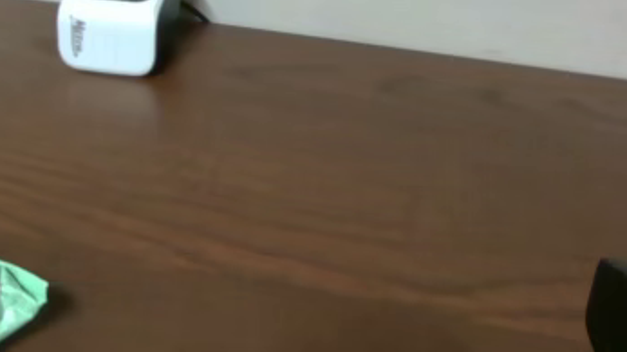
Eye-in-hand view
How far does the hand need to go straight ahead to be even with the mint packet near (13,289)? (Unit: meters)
~0.143 m
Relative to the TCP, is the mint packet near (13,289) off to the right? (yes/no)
no
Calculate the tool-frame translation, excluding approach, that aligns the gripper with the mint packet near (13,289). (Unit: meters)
0.124 m left; 0.119 m down
